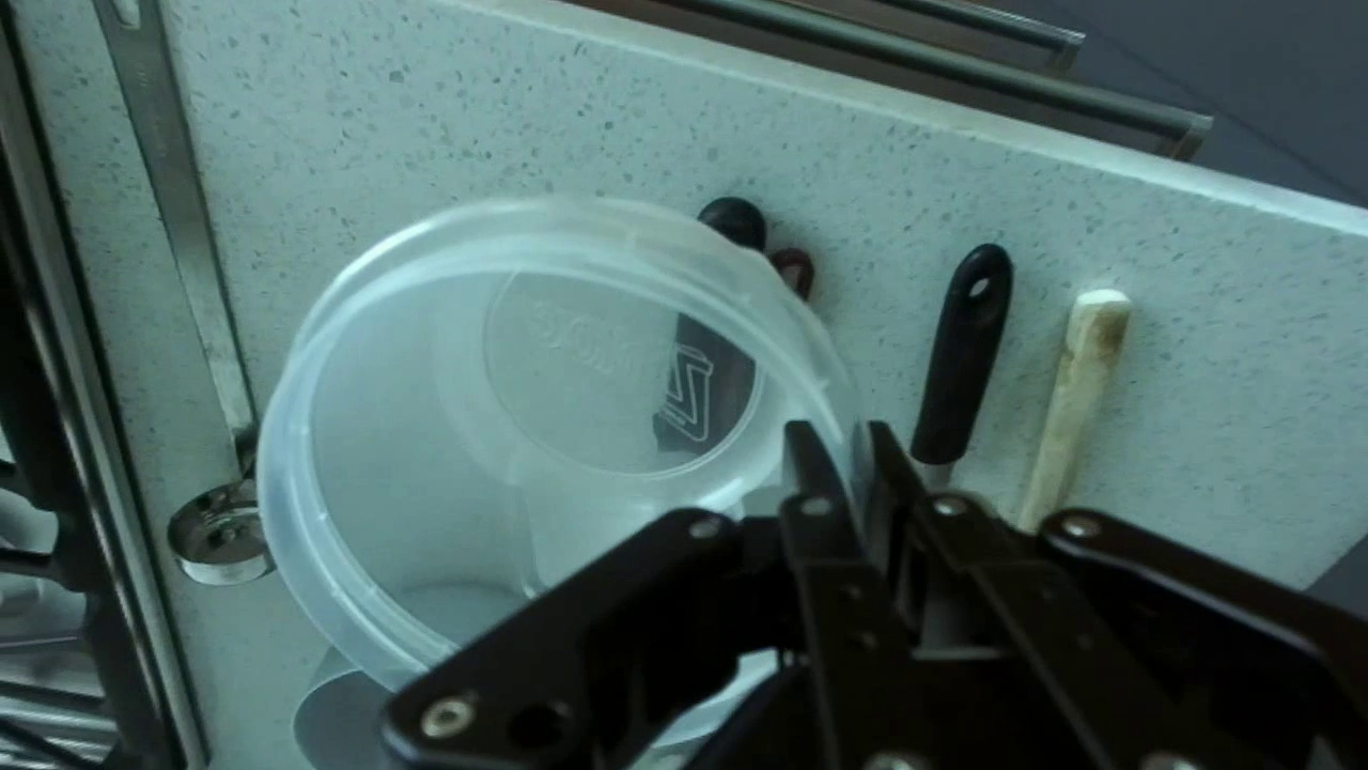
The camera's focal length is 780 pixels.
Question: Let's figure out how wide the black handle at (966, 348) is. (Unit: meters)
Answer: 0.03 meters

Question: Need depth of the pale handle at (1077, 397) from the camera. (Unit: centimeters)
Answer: 35 centimeters

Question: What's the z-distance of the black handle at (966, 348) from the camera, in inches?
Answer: 13 inches

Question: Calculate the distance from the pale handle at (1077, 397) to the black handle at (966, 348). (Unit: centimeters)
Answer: 7 centimeters

